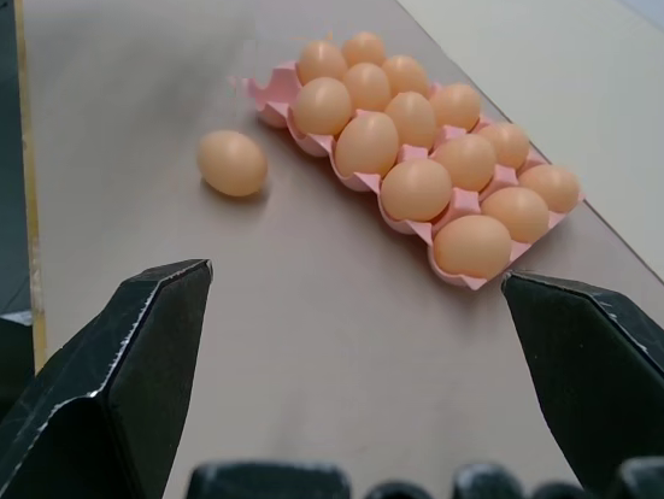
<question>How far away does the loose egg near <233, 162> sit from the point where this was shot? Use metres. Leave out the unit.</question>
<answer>0.288</answer>
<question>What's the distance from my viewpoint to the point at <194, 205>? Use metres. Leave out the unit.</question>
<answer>0.300</answer>
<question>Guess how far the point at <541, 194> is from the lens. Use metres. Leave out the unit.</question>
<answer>0.310</answer>
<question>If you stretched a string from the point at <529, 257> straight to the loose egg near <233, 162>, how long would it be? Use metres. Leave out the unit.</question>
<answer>0.205</answer>
